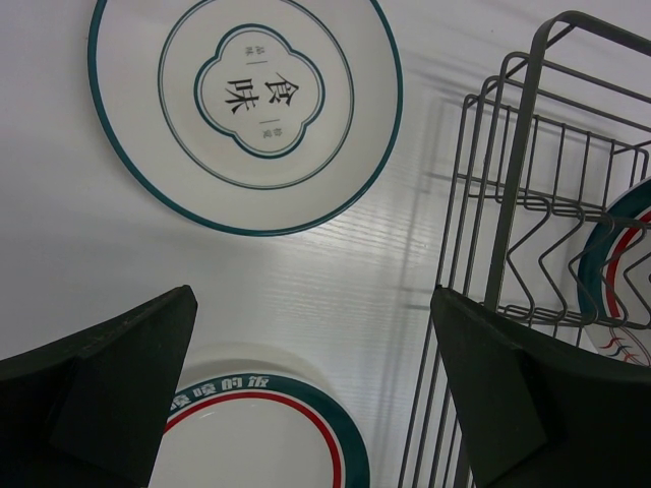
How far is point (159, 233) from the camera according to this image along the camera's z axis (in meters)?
0.262

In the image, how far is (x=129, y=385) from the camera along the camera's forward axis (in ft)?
0.325

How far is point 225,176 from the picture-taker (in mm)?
268

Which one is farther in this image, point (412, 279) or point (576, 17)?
point (412, 279)

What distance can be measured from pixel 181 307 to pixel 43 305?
0.169 metres

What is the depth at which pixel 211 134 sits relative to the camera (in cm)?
26.4

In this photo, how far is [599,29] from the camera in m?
0.225

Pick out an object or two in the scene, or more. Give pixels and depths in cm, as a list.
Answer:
- black-ringed plate [244,101]: 26.9 cm
- dish rack [505,218]: 22.0 cm

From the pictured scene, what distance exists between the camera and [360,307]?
0.312 m

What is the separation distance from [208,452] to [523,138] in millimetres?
288

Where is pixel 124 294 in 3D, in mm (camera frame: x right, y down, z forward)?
(-133, 32, 258)

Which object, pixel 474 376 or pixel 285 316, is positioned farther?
pixel 285 316

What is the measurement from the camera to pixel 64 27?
0.235 metres

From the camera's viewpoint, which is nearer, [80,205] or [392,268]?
[80,205]

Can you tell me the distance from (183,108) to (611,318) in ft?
1.294

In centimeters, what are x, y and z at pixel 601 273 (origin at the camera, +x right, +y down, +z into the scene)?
(24.9, 2.7, 36.0)

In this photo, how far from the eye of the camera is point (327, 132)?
288 mm

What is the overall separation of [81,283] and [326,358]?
0.176 m
